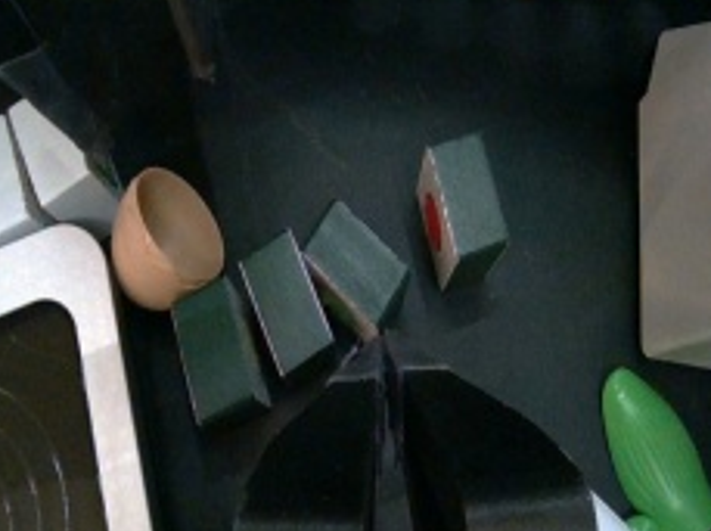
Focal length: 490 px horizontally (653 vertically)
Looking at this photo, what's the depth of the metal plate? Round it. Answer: It's 17 cm away.
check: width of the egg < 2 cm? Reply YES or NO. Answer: NO
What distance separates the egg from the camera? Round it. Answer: About 19 cm.
